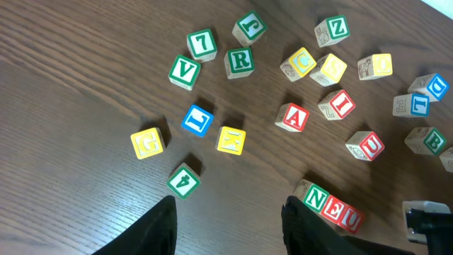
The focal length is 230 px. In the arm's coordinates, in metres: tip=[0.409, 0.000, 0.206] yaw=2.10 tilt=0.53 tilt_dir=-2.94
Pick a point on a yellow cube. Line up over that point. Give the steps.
Yellow cube: at (146, 139)
Spot straight below the gripper: (197, 159)
Offset right in the image ~ -0.060 m
Offset up in the image ~ 0.026 m
Image right, in the arm's axes = (cos(yaw), sin(yaw)) = (cos(2.10), sin(2.10)) = (-0.505, 0.863)
Image up, in the arm's axes = (-sin(yaw), cos(yaw)) = (-0.863, -0.505)
Move = offset right * image right + offset up * image up = -0.060 * (-0.505, 0.863) + 0.026 * (-0.863, -0.505) = (0.008, -0.065) m
New position = tip + move = (0.409, 0.000) + (0.008, -0.065) = (0.417, -0.065) m
Length of the move = sqrt(0.008**2 + (-0.065)**2) = 0.065 m
Already lined up (within 0.02 m)? 0.065 >= 0.02, so no
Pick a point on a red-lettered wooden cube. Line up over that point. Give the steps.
Red-lettered wooden cube: at (352, 218)
Spot straight below the gripper: (197, 159)
Offset right in the image ~ 0.204 m
Offset up in the image ~ -0.079 m
Image right, in the arm's axes = (cos(yaw), sin(yaw)) = (cos(2.10), sin(2.10)) = (-0.505, 0.863)
Image up, in the arm's axes = (-sin(yaw), cos(yaw)) = (-0.863, -0.505)
Move = offset right * image right + offset up * image up = 0.204 * (-0.505, 0.863) + (-0.079) * (-0.863, -0.505) = (-0.035, 0.216) m
New position = tip + move = (0.409, 0.000) + (-0.035, 0.216) = (0.374, 0.216) m
Length of the move = sqrt((-0.035)**2 + 0.216**2) = 0.219 m
Already lined up (within 0.02 m)? 0.219 >= 0.02, so no
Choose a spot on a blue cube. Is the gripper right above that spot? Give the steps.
Blue cube: at (199, 119)
Spot straight below the gripper: (197, 159)
Offset right in the image ~ -0.001 m
Offset up in the image ~ 0.050 m
Image right, in the arm's axes = (cos(yaw), sin(yaw)) = (cos(2.10), sin(2.10)) = (-0.505, 0.863)
Image up, in the arm's axes = (-sin(yaw), cos(yaw)) = (-0.863, -0.505)
Move = offset right * image right + offset up * image up = -0.001 * (-0.505, 0.863) + 0.050 * (-0.863, -0.505) = (-0.043, -0.026) m
New position = tip + move = (0.409, 0.000) + (-0.043, -0.026) = (0.366, -0.026) m
Length of the move = sqrt((-0.043)**2 + (-0.026)**2) = 0.050 m
Lined up (within 0.02 m)? 0.050 >= 0.02, so no
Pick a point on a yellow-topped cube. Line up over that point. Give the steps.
Yellow-topped cube: at (326, 74)
Spot straight below the gripper: (197, 159)
Offset right in the image ~ 0.164 m
Offset up in the image ~ 0.112 m
Image right, in the arm's axes = (cos(yaw), sin(yaw)) = (cos(2.10), sin(2.10)) = (-0.505, 0.863)
Image up, in the arm's axes = (-sin(yaw), cos(yaw)) = (-0.863, -0.505)
Move = offset right * image right + offset up * image up = 0.164 * (-0.505, 0.863) + 0.112 * (-0.863, -0.505) = (-0.179, 0.085) m
New position = tip + move = (0.409, 0.000) + (-0.179, 0.085) = (0.230, 0.085) m
Length of the move = sqrt((-0.179)**2 + 0.085**2) = 0.198 m
Already lined up (within 0.02 m)? 0.198 >= 0.02, so no
